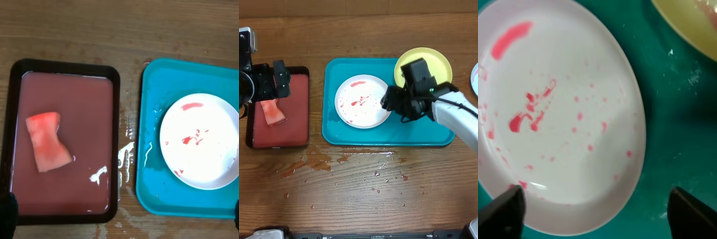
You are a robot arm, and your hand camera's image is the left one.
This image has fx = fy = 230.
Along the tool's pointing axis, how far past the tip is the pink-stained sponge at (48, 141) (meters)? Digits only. 0.252
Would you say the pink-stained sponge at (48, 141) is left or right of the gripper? left
